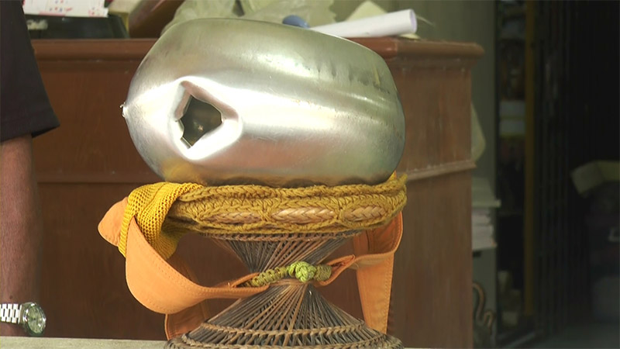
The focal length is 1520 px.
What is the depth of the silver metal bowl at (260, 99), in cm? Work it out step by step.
Edges: (121, 106), (404, 113)
Actual size ≈ 24.0 cm
Size in pixels = √((404 - 121)² + (113 - 106)²) = 283 px
Distance = focal length × actual size / size in pixels = 1520 × 24.0 / 283 = 128.9 cm
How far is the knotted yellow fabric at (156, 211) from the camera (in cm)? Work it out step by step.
Edges: (119, 251), (201, 186)
Actual size ≈ 9.2 cm
Size in pixels = √((201 - 119)² + (251 - 186)²) = 105 px
Distance = focal length × actual size / size in pixels = 1520 × 9.2 / 105 = 133.2 cm
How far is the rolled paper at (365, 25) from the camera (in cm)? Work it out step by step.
Edges: (310, 29), (416, 16)
Actual size ≈ 16.0 cm
Size in pixels = √((416 - 310)² + (29 - 16)²) = 107 px
Distance = focal length × actual size / size in pixels = 1520 × 16.0 / 107 = 227.3 cm
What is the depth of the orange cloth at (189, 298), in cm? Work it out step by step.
Edges: (98, 225), (401, 240)
Actual size ≈ 27.8 cm
Size in pixels = √((401 - 98)² + (240 - 225)²) = 303 px
Distance = focal length × actual size / size in pixels = 1520 × 27.8 / 303 = 139.5 cm
